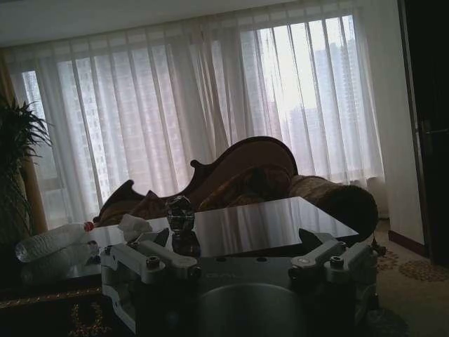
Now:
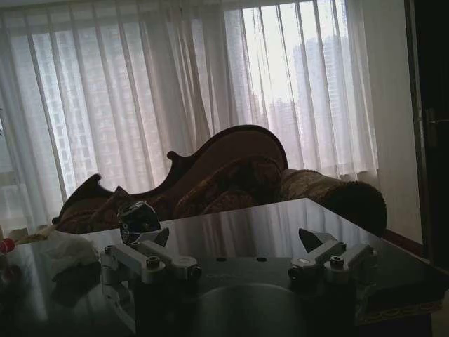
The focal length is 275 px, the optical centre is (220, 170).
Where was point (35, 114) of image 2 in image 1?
[76, 128]
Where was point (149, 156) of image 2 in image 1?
[173, 164]
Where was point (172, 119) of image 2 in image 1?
[194, 130]
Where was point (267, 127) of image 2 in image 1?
[280, 137]
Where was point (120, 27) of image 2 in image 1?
[149, 51]
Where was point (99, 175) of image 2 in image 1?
[132, 181]
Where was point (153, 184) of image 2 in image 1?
[177, 189]
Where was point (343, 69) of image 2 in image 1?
[351, 82]
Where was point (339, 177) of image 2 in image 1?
[348, 183]
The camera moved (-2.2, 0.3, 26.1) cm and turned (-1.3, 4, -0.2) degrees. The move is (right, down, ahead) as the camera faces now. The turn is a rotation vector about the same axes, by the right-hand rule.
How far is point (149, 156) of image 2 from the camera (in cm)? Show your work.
Same point in image 1: (173, 164)
Lens distortion: small
Corrected for the turn = (173, 164) rotated by (1.3, -4, 0.2) degrees = (153, 157)
Shift in x = 153 - 149 = 4 px, too small to triangulate
Depth by eye: about 249.5 cm
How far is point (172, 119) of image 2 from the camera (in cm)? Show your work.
Same point in image 1: (194, 130)
Lens distortion: small
Corrected for the turn = (194, 130) rotated by (1.3, -4, 0.2) degrees = (174, 123)
Shift in y = 123 - 119 = 4 px, too small to triangulate
Depth by eye: about 249.1 cm
